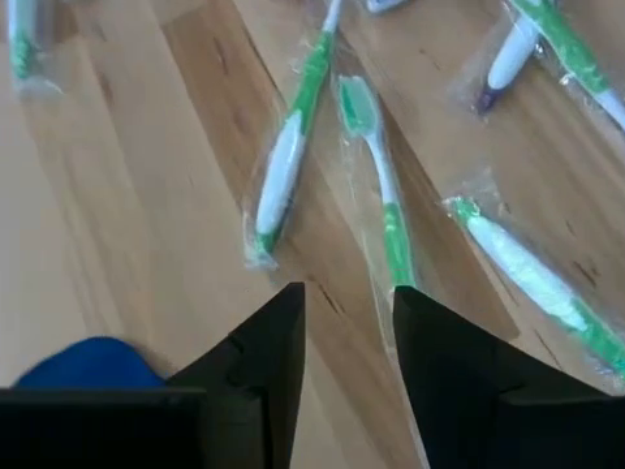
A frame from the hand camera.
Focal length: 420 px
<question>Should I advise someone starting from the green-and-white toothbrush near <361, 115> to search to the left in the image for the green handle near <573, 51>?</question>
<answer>No.</answer>
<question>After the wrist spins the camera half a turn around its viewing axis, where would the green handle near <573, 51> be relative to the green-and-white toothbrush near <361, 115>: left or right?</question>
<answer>Left.</answer>
